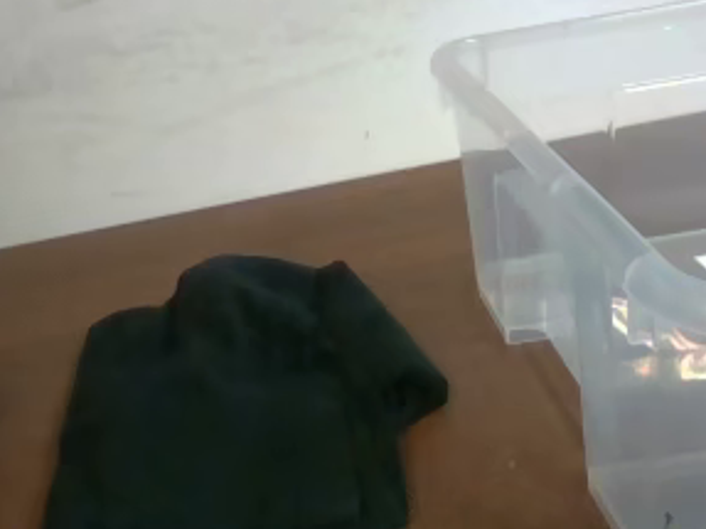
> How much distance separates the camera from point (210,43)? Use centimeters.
56.6 centimeters
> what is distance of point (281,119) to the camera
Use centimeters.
60.3 centimeters
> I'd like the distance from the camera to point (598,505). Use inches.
12.7 inches
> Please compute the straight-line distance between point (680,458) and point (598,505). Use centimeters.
8.1 centimeters
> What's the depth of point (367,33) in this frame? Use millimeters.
589 millimeters
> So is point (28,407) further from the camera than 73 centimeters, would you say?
No
